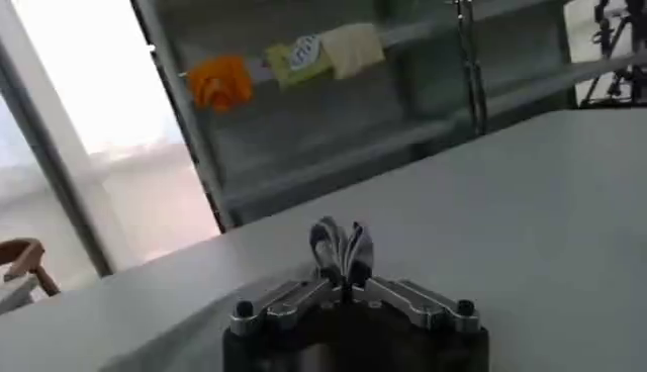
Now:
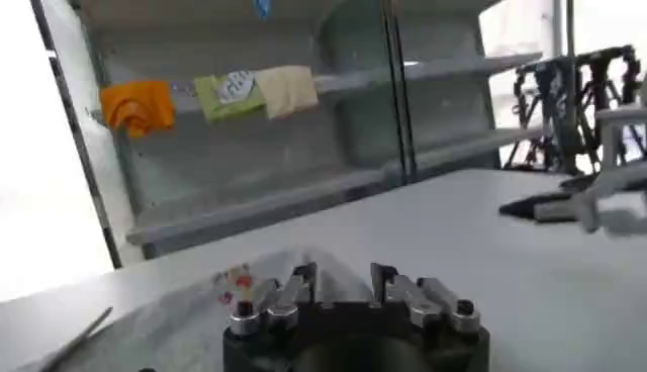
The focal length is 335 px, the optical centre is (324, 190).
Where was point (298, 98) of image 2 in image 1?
[364, 56]
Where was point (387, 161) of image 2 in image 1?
[456, 109]
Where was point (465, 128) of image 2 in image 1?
[535, 67]
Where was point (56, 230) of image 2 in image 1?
[155, 201]
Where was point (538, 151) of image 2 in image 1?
[623, 82]
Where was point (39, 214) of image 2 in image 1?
[140, 188]
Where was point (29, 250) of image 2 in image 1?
[137, 219]
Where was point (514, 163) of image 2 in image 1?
[592, 98]
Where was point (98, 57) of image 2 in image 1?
[172, 39]
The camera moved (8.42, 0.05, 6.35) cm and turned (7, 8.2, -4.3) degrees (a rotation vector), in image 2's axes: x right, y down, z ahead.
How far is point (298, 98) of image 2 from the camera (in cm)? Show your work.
Same point in image 1: (364, 56)
Lens distortion: small
Corrected for the turn = (364, 56) rotated by (-7, -8.2, 4.3) degrees = (323, 104)
Parallax in x = 323 - 298 = 25 px
Pixels from centre = 323 - 324 = -1 px
Depth = (focal length * move right - pixels from centre * move ahead) / parallax = (335 * 8.42 - (-1) * 6.35) / 25 = (2820.7 - (-6.35)) / 25 = 2827.05 / 25 = 113.1 cm
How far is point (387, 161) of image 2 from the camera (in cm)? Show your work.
Same point in image 1: (456, 109)
Lens distortion: small
Corrected for the turn = (456, 109) rotated by (-7, -8.2, 4.3) degrees = (405, 162)
Parallax in x = 405 - 387 = 18 px
Pixels from centre = 405 - 324 = 81 px
Depth = (focal length * move right - pixels from centre * move ahead) / parallax = (335 * 8.42 - 81 * 6.35) / 18 = (2820.7 - 514.35) / 18 = 2306.35 / 18 = 128.1 cm
